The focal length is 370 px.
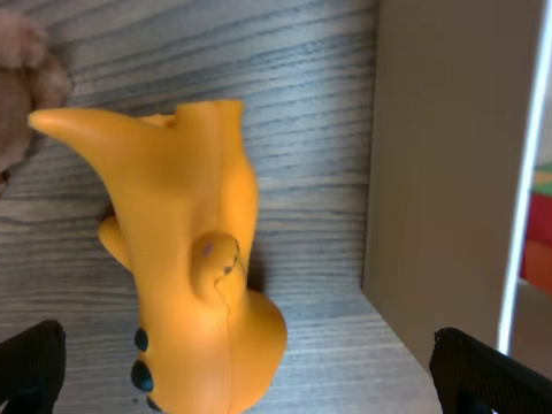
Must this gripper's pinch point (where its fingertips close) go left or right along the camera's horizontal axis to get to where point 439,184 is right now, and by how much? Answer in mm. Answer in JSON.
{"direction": "right", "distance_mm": 64}

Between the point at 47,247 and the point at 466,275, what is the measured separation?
19.0 centimetres

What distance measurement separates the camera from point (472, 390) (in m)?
0.082

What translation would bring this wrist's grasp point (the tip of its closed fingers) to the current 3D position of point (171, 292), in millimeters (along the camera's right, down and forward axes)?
(-31, -3, 40)

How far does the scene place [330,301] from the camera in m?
0.214

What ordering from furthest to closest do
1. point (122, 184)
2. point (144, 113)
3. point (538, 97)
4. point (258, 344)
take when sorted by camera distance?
point (144, 113) > point (258, 344) > point (122, 184) > point (538, 97)

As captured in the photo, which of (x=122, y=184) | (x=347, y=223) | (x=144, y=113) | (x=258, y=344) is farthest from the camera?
(x=347, y=223)

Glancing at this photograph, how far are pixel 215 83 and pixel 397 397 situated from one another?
21.2cm

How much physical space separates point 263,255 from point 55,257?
0.110m

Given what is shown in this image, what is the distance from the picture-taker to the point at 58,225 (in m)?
0.185

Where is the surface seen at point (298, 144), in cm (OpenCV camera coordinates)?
(1.1, -3.2, 19.2)

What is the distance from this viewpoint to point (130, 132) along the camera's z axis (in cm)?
12.6

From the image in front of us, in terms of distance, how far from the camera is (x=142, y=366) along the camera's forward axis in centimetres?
14.6

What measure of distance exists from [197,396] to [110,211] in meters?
0.100

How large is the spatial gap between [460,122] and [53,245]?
192mm

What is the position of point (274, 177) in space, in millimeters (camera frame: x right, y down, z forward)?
(-1, -15, 194)

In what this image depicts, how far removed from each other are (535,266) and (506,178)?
0.112 metres

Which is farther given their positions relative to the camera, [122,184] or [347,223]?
[347,223]

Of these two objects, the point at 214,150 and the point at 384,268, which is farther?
the point at 384,268

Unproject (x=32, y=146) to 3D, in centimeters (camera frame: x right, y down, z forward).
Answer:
(-12.0, -3.0, 17.5)

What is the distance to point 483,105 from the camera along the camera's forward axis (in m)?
0.110

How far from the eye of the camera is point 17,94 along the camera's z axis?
0.451ft

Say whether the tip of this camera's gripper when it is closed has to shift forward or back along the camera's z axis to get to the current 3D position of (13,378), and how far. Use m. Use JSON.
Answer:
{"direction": "back", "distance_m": 0.024}

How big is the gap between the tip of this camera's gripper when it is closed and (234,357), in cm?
5.9

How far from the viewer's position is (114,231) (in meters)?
0.174

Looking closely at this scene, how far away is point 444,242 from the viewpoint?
0.131 metres
